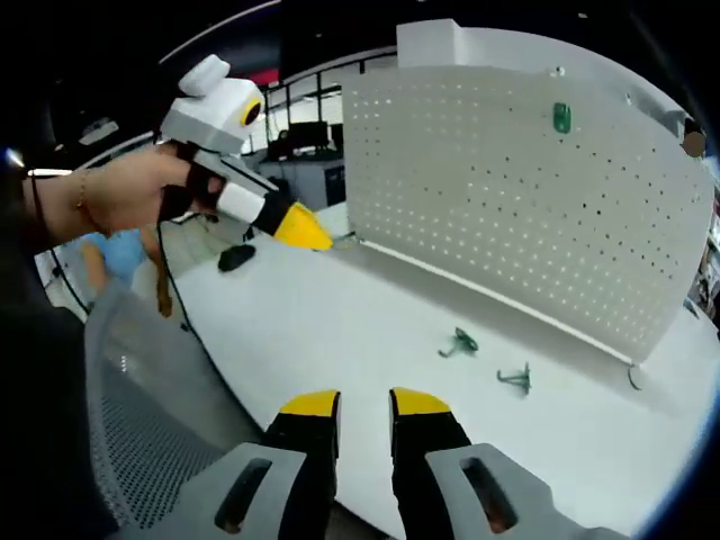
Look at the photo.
How far into the scene is the hooks at (459,342), counting from the camera?
about 30.1 cm

Need depth of pixel (486,357) from the camera.
about 27.7 cm

Which sits in front relative to the camera, pixel (512,336) or pixel (359,104)?
pixel (512,336)

At what distance from the camera does pixel (480,95) appear?
about 23.1 cm

